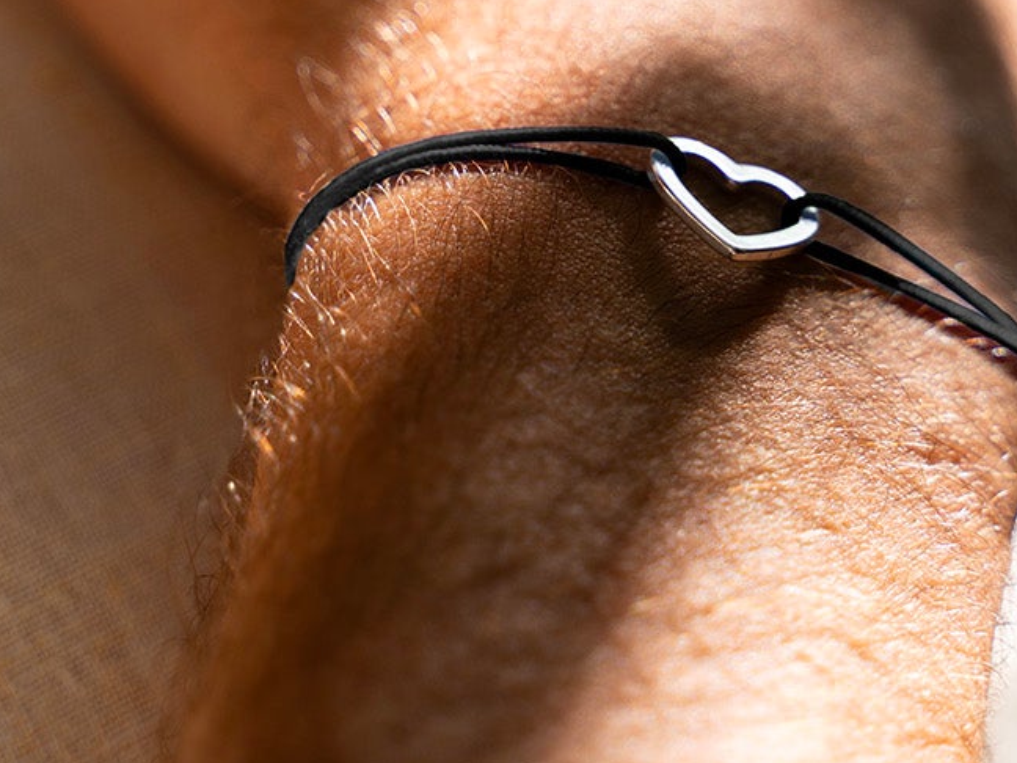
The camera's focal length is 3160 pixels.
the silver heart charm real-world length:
1.4 centimeters
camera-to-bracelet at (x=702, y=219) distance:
24.9 centimeters
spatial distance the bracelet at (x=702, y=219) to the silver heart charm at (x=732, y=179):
0.5 centimeters
